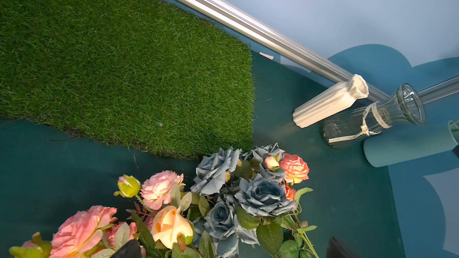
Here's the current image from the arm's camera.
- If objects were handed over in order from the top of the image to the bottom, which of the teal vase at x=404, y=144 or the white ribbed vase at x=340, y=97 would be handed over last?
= the teal vase
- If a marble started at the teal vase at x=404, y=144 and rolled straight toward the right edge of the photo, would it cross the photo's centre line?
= no
